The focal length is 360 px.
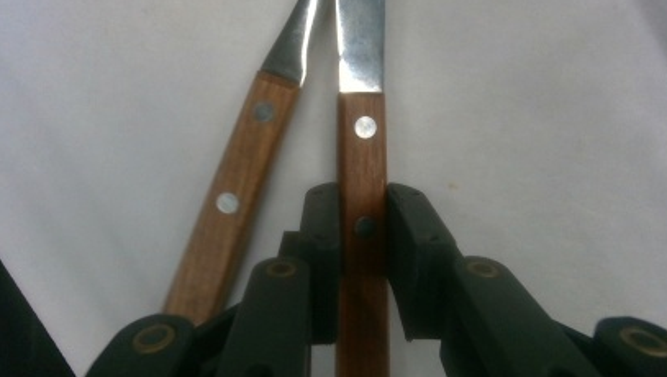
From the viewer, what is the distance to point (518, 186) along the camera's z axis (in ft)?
0.36

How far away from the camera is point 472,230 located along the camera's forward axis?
0.11 meters

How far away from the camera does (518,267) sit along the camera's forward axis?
0.369 feet

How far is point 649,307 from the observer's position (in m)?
0.11

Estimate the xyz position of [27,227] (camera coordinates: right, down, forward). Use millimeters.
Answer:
(-96, 12, 111)

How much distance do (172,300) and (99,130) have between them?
0.06 m

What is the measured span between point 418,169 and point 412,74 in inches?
1.15

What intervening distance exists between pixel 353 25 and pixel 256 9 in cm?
4.0

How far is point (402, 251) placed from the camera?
0.08 m

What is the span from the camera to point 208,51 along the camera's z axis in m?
0.11

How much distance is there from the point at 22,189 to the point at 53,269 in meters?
0.03

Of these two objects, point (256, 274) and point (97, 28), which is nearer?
point (256, 274)

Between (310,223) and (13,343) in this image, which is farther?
(13,343)

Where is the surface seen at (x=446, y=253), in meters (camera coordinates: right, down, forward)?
(0.022, 0.013, 0.069)

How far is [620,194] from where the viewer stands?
112 millimetres

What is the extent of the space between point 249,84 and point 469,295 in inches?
3.36

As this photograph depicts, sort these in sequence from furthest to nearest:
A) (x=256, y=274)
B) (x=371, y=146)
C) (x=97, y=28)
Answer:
(x=97, y=28)
(x=371, y=146)
(x=256, y=274)

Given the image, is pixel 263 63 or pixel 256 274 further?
pixel 263 63

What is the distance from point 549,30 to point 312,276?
105mm

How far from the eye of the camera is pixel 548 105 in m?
0.11

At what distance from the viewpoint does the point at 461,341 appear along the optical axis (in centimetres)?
6.4

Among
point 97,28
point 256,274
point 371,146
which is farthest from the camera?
point 97,28

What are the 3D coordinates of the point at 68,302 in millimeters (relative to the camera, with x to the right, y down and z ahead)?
(-84, 36, 112)
